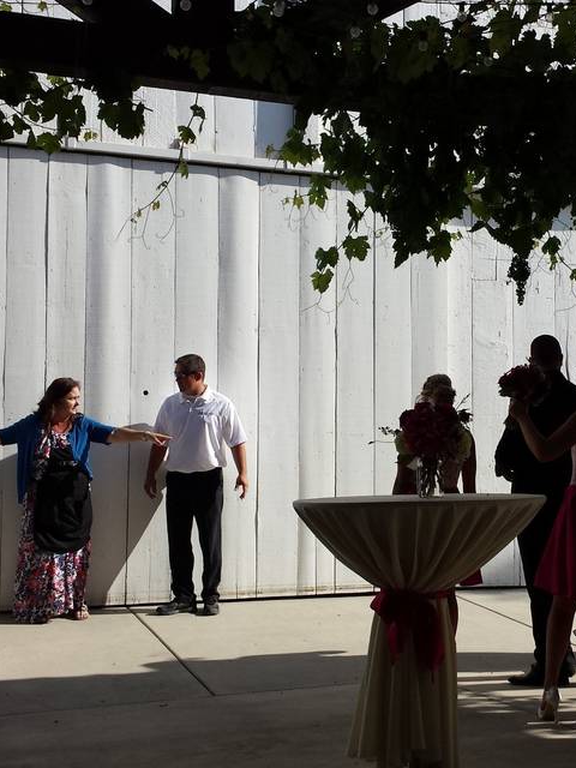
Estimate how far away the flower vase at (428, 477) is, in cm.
434.4
